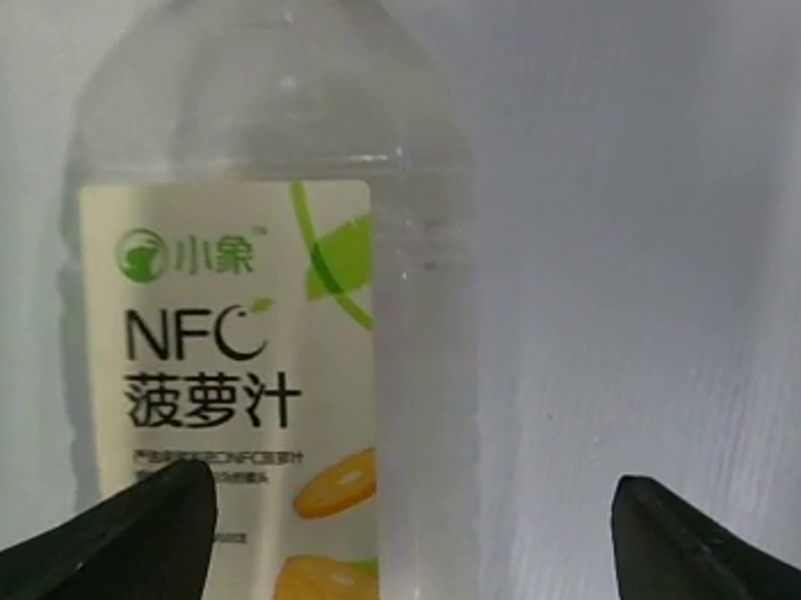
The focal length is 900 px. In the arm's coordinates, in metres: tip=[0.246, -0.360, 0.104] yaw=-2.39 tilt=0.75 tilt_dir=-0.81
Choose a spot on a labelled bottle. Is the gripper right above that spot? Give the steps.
Labelled bottle: at (270, 277)
Where the gripper would land: (427, 406)
Gap right in the image: about -0.024 m
Gap up in the image: about 0.035 m
Image right, in the arm's axes = (cos(yaw), sin(yaw)) = (cos(-2.39), sin(-2.39)) = (-0.731, -0.683)
Image up, in the arm's axes = (-sin(yaw), cos(yaw)) = (0.683, -0.731)
Move = gap right * image right + gap up * image up = -0.024 * (-0.731, -0.683) + 0.035 * (0.683, -0.731) = (0.041, -0.009) m
New position = tip + move = (0.246, -0.360) + (0.041, -0.009) = (0.287, -0.369) m
Length of the move = sqrt(0.041^2 + (-0.009)^2) = 0.042 m
Lined up (within 0.02 m)? 0.042 >= 0.02, so no
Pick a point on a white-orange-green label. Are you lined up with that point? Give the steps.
White-orange-green label: at (229, 322)
Where the gripper would land: (427, 406)
Gap right in the image: about -0.031 m
Gap up in the image: about 0.027 m
Image right, in the arm's axes = (cos(yaw), sin(yaw)) = (cos(-2.39), sin(-2.39)) = (-0.731, -0.683)
Image up, in the arm's axes = (-sin(yaw), cos(yaw)) = (0.683, -0.731)
Move = gap right * image right + gap up * image up = -0.031 * (-0.731, -0.683) + 0.027 * (0.683, -0.731) = (0.041, 0.001) m
New position = tip + move = (0.246, -0.360) + (0.041, 0.001) = (0.287, -0.359) m
Length of the move = sqrt(0.041^2 + 0.001^2) = 0.041 m
Lined up (within 0.02 m)? 0.041 >= 0.02, so no
